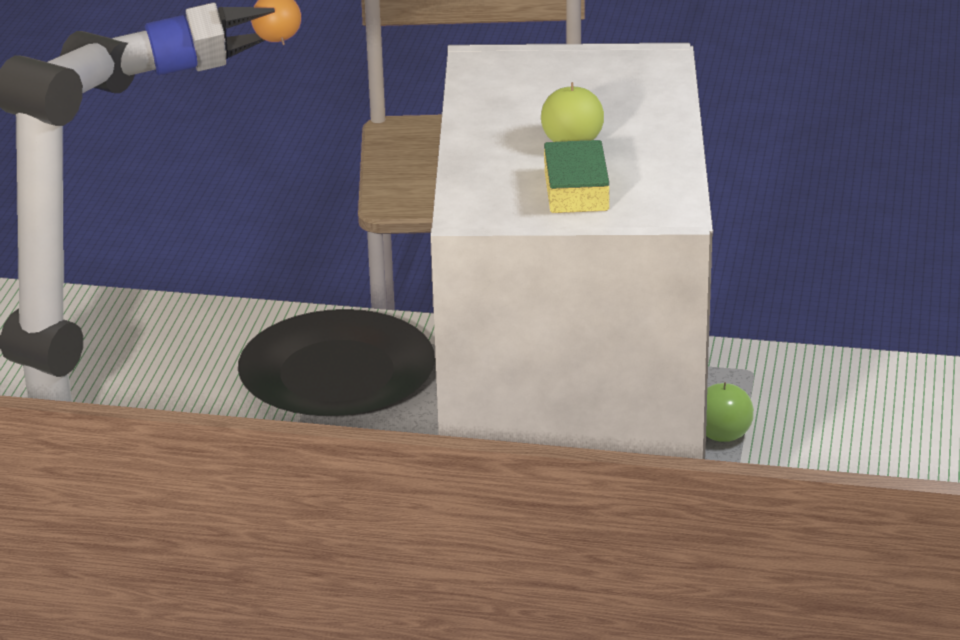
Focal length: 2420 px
**Question:** The spot at (386,359) to the sponge @ (576,176), how far?
**Answer:** About 0.63 m

**Question:** In terms of depth, which comes first from the camera: the sponge @ (576,176) or the plate @ (336,362)?
**Answer:** The sponge

**Question:** Tell me how far into the scene the spot at (370,335) sits, measured from the camera.
**Answer:** About 3.24 m

**Question:** Checking: how far is the plate @ (336,362) from the spot at (523,285)?
**Answer:** About 0.61 m

**Question:** which is deeper the spot at (141,109) or the spot at (386,359)
**Answer:** The spot at (141,109)

**Question:** Estimate how far from the lens the spot at (486,215) is.
**Answer:** About 2.65 m

**Question:** Q: distance between the spot at (486,215) and the spot at (141,109)?
**Answer:** About 3.26 m

**Question:** Measure how far the spot at (481,281) and the spot at (370,335) are from each other.
**Answer:** About 0.62 m

